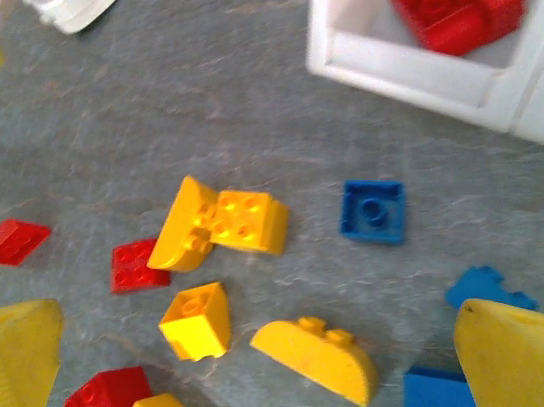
- In a frame centered on the yellow curved brick near <314, 355> with image x pointing right, is the x coordinate of the small yellow brick near <195, 320> positive or negative?
- negative
- If you tore the picture into two strips with a vertical tear separating the small yellow brick near <195, 320> from the yellow curved brick near <314, 355>, which strip would the small yellow brick near <195, 320> be on, the right or left strip?
- left
